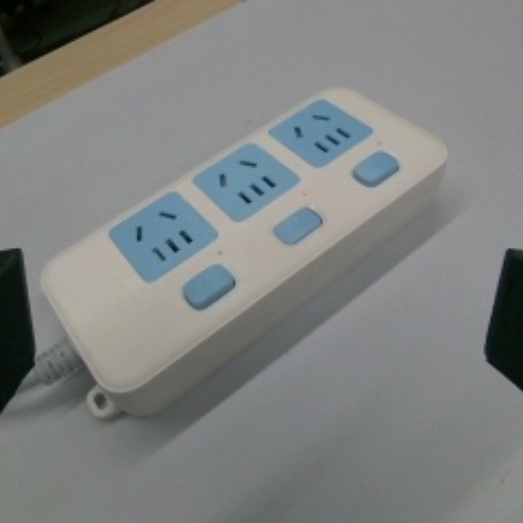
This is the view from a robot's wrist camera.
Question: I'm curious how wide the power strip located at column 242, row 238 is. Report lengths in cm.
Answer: 7 centimeters

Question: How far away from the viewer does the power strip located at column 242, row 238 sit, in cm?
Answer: 18 centimeters

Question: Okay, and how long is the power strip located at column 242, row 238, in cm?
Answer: 18 centimeters

